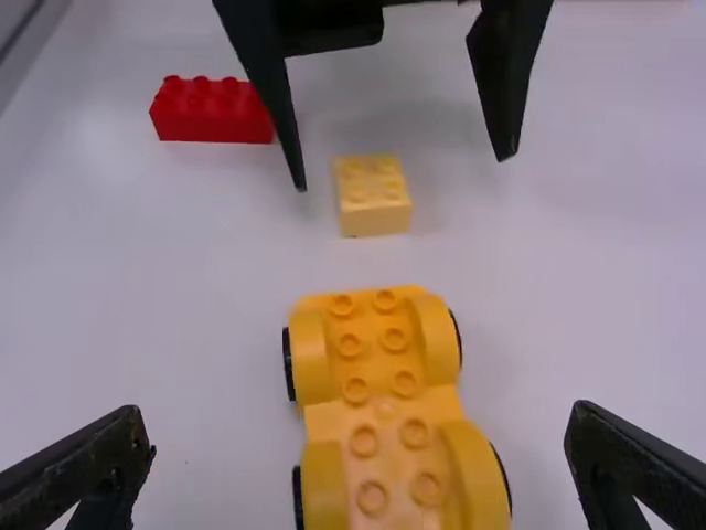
Up or down in image to aim the fingers at the red block seen at column 200, row 109	up
fingertip-to-yellow block seen at column 395, row 460 distance	1.6 inches
the red block seen at column 200, row 109 left or right of hand	left
fingers to the red block seen at column 200, row 109 forward along the gripper's pointing direction	6.8 inches
